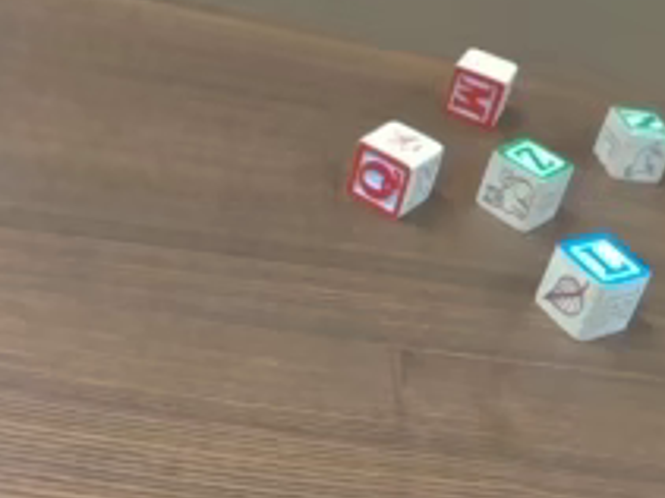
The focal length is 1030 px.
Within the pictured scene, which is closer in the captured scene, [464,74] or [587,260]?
[587,260]

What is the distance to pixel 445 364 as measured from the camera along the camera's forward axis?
1.284 ft

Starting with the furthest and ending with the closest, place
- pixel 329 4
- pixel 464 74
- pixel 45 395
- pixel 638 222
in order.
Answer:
pixel 329 4, pixel 464 74, pixel 638 222, pixel 45 395

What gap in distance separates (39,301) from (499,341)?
0.18m

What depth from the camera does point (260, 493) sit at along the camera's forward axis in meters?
0.32

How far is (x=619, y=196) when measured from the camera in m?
0.53

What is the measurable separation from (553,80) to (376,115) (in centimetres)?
15.1

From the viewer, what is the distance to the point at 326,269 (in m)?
0.42

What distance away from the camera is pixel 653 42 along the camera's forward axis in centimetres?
62.9

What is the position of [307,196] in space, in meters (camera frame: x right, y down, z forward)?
(-0.011, -0.024, 0.467)

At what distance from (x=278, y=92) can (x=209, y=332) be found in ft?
0.67

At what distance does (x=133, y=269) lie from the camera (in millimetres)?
397

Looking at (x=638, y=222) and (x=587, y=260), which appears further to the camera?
(x=638, y=222)

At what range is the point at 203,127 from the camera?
1.622 ft

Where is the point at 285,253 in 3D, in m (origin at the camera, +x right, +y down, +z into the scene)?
(-0.019, 0.001, 0.426)

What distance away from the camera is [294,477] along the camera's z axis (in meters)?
0.33

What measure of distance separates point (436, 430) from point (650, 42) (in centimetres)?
36.9

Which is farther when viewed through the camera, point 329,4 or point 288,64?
point 329,4

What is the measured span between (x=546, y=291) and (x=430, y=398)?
0.09 meters

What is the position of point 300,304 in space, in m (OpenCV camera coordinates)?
(-0.012, 0.021, 0.401)

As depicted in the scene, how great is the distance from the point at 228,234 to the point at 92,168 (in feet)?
0.23

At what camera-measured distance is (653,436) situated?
38.3 cm

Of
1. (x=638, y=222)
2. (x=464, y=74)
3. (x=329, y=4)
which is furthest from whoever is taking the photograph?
(x=329, y=4)
